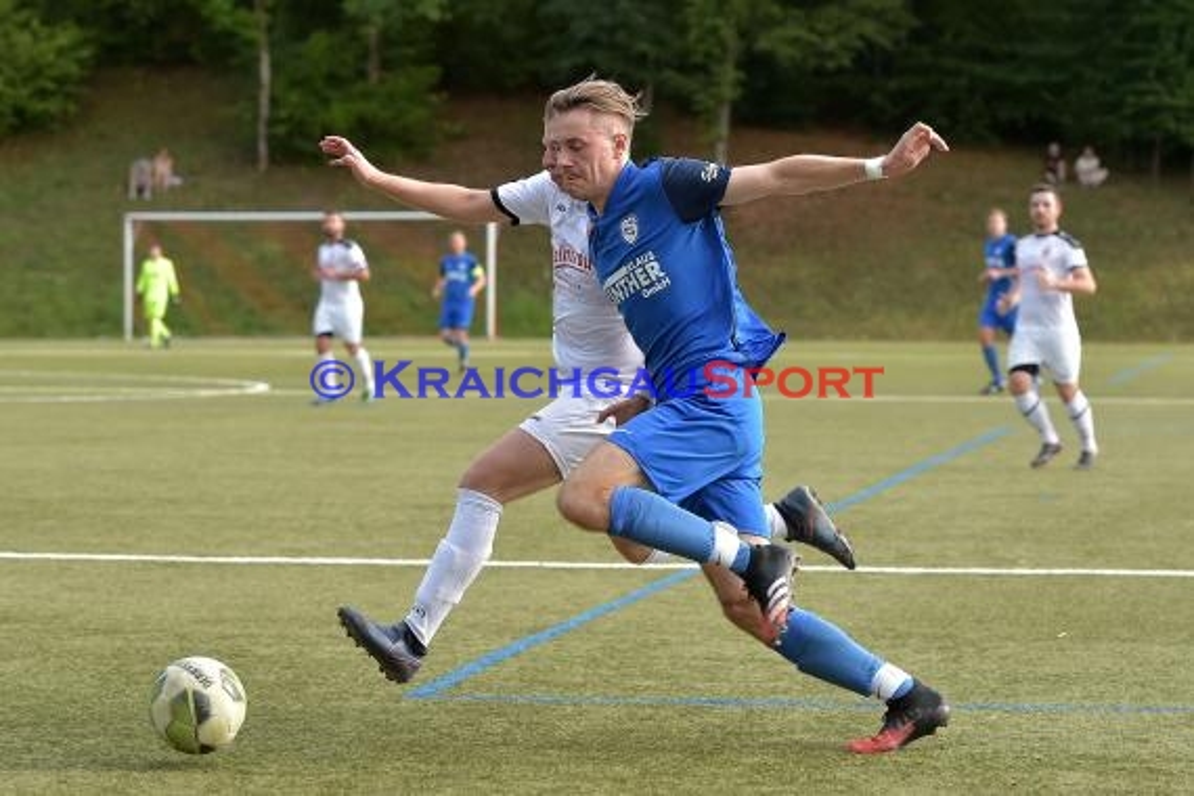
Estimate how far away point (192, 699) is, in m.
6.34
